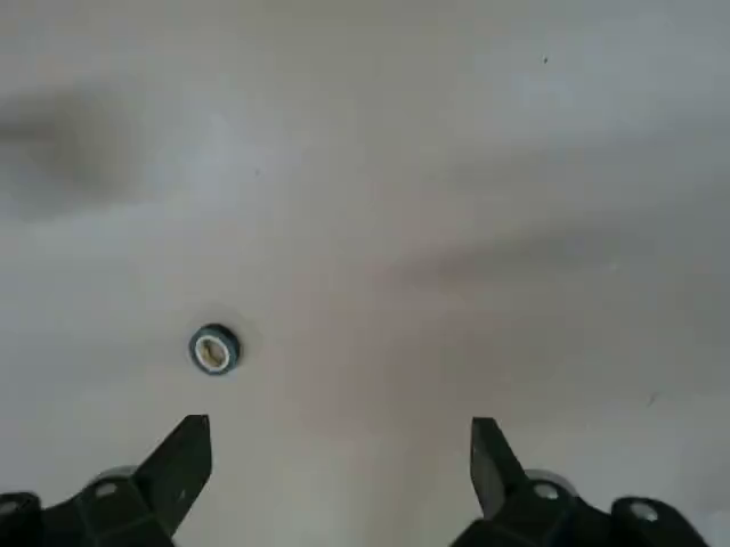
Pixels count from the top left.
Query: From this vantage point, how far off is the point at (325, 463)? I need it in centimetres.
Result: 52.8
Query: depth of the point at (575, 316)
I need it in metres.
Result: 0.483
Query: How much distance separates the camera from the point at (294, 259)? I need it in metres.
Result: 0.464
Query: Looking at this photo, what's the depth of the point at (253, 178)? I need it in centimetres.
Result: 44.2
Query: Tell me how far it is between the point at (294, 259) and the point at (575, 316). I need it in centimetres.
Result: 31.1
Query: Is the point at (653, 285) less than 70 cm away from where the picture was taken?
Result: Yes.
